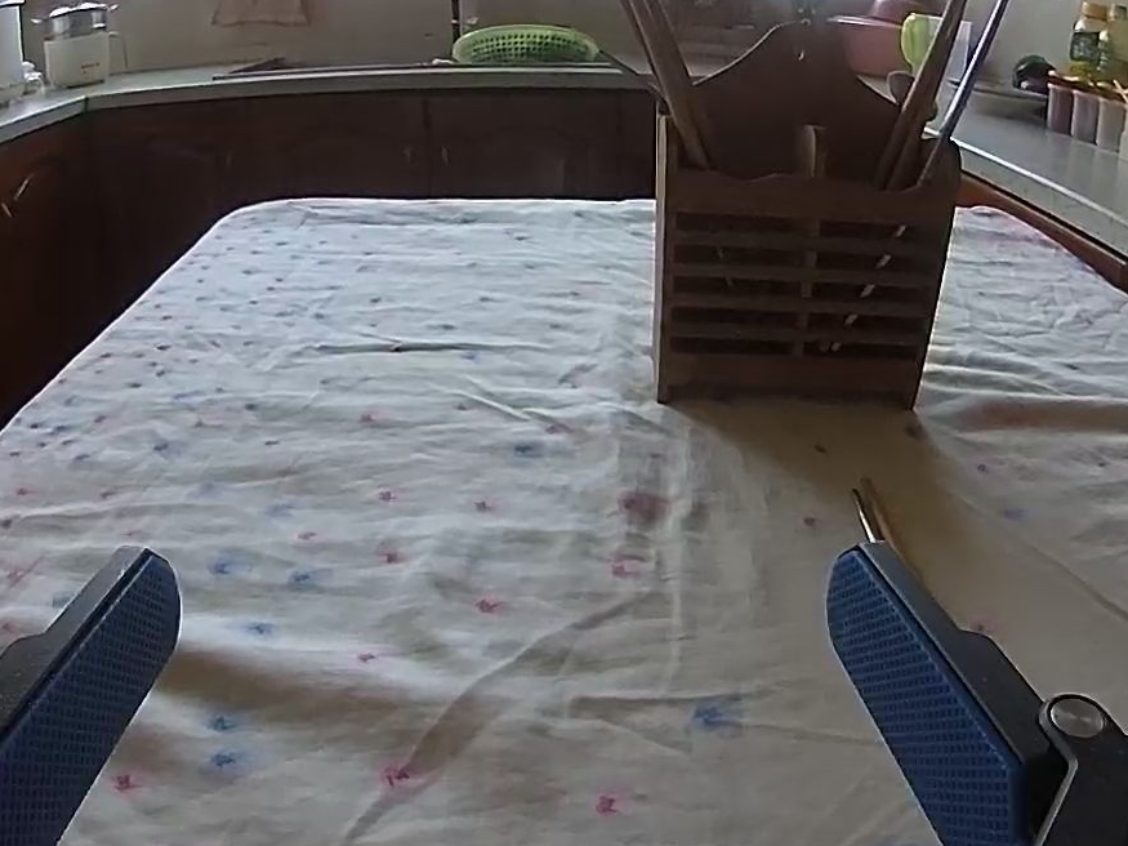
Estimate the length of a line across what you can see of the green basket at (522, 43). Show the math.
Physical size: about 28.0 cm
Opposite edges: (454, 45), (596, 45)
Size in the image = 596 - 454 = 142 px
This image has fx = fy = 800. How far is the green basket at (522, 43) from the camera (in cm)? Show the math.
Distance from the camera = focal length * physical size / size in the image = 800 * 28.0 / 142 = 157.7 cm
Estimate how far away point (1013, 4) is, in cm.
137.0
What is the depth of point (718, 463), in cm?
33.2
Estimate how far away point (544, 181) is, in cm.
145.7
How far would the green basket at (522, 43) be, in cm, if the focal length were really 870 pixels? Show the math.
Distance from the camera = focal length * physical size / size in the image = 870 * 28.0 / 142 = 171.5 cm
